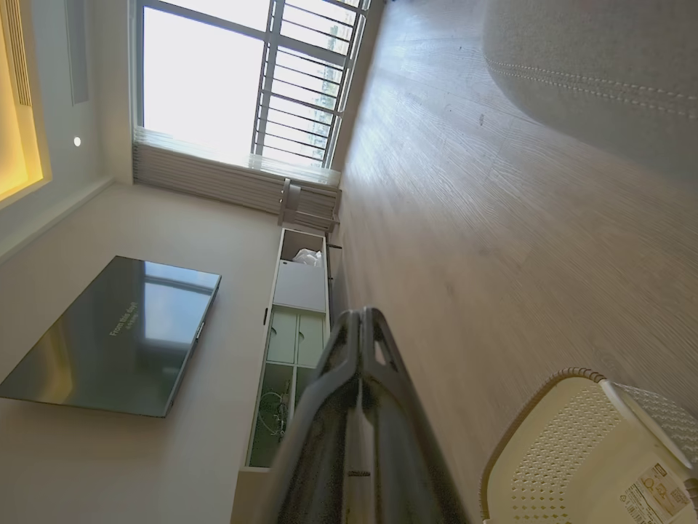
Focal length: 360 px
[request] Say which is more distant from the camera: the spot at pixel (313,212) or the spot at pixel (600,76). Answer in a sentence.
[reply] The spot at pixel (313,212) is further away.
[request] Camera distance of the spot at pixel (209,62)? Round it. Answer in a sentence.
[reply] The spot at pixel (209,62) sits about 3.3 m away.
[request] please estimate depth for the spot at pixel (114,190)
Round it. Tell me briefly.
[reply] Close to 3.4 m.
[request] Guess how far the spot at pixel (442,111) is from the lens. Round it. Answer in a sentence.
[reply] I'd say 1.3 m.
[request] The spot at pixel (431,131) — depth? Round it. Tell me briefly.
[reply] Maybe 1.4 m.
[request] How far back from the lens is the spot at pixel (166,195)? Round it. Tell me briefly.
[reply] Roughly 3.5 m.
